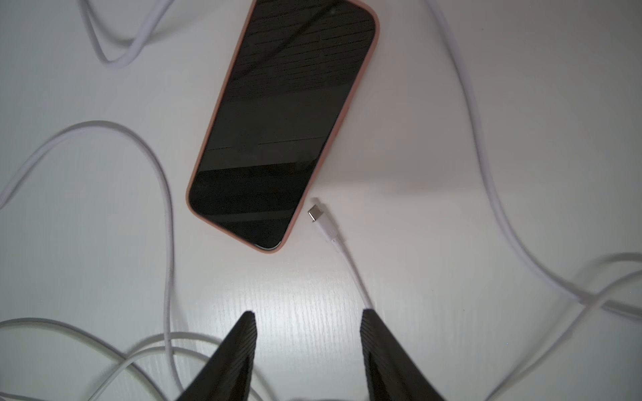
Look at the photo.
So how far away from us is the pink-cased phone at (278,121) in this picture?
I'd say 14.2 cm.

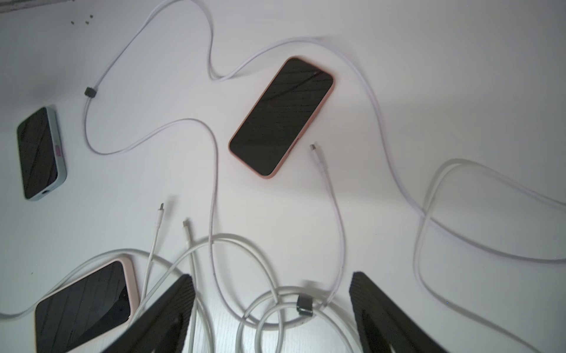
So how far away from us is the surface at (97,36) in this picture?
I'd say 39.9 cm.

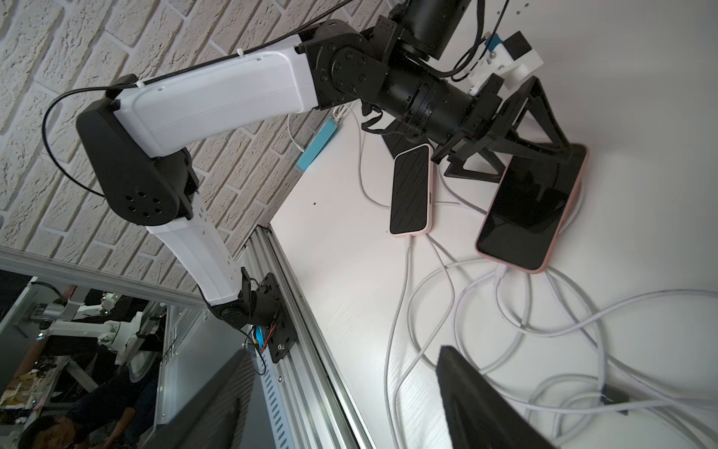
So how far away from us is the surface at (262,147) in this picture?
I'd say 70.6 cm.

